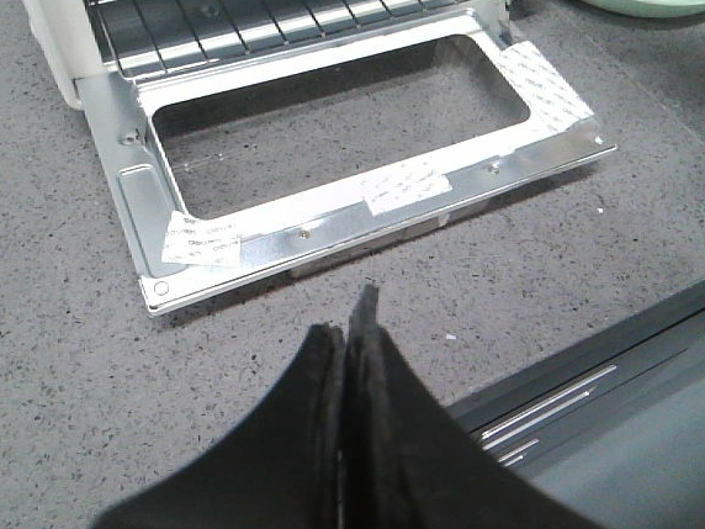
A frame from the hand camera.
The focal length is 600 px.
Q1. Distance of the spot at [95, 183] relative to the spot at [149, 73]? Give it in cm. Format: JSON
A1. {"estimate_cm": 7.4}

Q2. Compared with the spot at [340, 130], is the spot at [148, 143] closer to the camera? Format: JSON
A2. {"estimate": true}

Q3. Distance from the spot at [340, 130] to the spot at [163, 73]? Give it in cm. Format: JSON
A3. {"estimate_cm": 11.7}

Q4. The spot at [163, 73] is how far from the camera? Give it in cm. Format: JSON
A4. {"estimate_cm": 36.3}

Q5. How far is the spot at [95, 183] from where the picture was taken? Give it in cm. Format: JSON
A5. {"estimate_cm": 36.7}

Q6. Can you tell if the spot at [700, 254] is closer to the camera than the spot at [486, 470]? Format: JSON
A6. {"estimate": false}

Q7. Not the pixel distance, the real one: how far is the spot at [486, 470] from the spot at [700, 254]? Give it in cm. Format: JSON
A7. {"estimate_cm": 35.6}

Q8. what is distance of the spot at [149, 73] to the camera
Give it in cm. Format: JSON
A8. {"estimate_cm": 36.1}

